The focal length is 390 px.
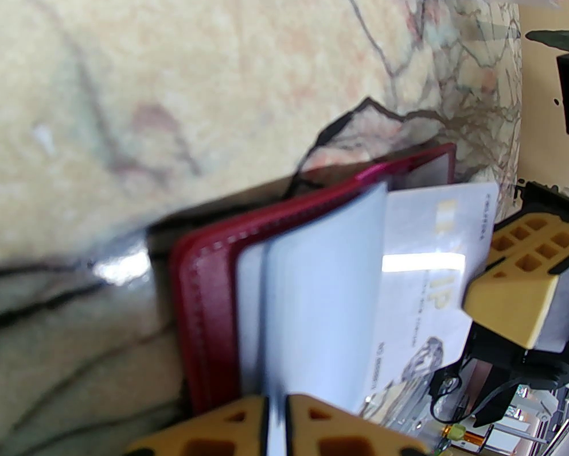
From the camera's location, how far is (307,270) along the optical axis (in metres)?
0.089

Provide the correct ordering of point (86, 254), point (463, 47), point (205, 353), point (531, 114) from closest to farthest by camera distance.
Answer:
1. point (86, 254)
2. point (205, 353)
3. point (463, 47)
4. point (531, 114)

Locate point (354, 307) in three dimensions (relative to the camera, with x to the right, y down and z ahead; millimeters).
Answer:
(21, 24, 113)

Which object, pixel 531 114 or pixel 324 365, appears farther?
pixel 531 114

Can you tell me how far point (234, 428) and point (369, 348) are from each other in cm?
7.3

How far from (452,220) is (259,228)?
0.256 feet

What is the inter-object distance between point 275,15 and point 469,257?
0.110 metres

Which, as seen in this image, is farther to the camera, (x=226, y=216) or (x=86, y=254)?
(x=226, y=216)

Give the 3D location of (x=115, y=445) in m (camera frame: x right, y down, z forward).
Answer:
(-0.036, 0.047, 0.065)

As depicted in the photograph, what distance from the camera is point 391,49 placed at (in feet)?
0.375

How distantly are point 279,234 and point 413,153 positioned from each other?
8.8cm

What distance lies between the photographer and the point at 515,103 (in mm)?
397

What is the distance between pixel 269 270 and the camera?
0.257 ft

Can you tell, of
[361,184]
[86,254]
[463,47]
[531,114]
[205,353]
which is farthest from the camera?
[531,114]

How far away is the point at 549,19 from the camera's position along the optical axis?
412 millimetres

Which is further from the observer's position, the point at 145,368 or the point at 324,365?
the point at 324,365

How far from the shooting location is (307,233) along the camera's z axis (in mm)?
85

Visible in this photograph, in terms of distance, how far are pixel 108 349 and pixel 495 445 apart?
486.0 centimetres

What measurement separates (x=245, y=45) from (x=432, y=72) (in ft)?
0.358

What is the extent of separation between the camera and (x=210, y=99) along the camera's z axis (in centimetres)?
6.7

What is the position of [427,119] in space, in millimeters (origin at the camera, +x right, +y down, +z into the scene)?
(61, -46, 150)

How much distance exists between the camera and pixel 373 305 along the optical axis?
0.123 meters

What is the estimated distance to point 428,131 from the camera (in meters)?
0.154
